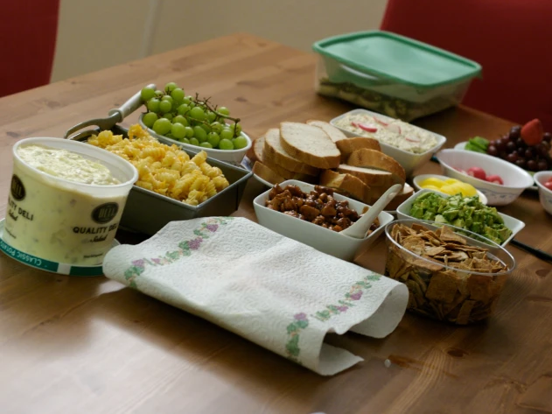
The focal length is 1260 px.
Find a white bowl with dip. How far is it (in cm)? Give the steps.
Pixel: (66, 200)
Edges: (36, 256), (95, 148)
Size in the image = sqrt((95 - 36)**2 + (256 - 148)**2) = 123 px
Physical size ~ 11.2 cm
Depth = focal length * physical size / size in the image = 1260 * 11.2 / 123 = 114.7 cm
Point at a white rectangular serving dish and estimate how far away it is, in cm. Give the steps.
Pixel: (314, 230)
Edges: (255, 209), (373, 241)
Size in the image = sqrt((373 - 255)**2 + (241 - 209)**2) = 122 px
Physical size ~ 12.6 cm
Depth = focal length * physical size / size in the image = 1260 * 12.6 / 122 = 130.1 cm
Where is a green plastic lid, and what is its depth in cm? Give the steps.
Pixel: (398, 59)
Edges: (314, 43), (478, 74)
Size in the image = sqrt((478 - 314)**2 + (74 - 43)**2) = 167 px
Physical size ~ 25.7 cm
Depth = focal length * physical size / size in the image = 1260 * 25.7 / 167 = 193.9 cm
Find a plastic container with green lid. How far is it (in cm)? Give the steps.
Pixel: (392, 73)
Edges: (318, 62), (479, 76)
Size in the image = sqrt((479 - 318)**2 + (76 - 62)**2) = 162 px
Physical size ~ 23.8 cm
Depth = focal length * physical size / size in the image = 1260 * 23.8 / 162 = 185.1 cm
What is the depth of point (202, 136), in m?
1.43
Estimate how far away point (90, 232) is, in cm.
115.1
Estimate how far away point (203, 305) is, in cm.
112.1
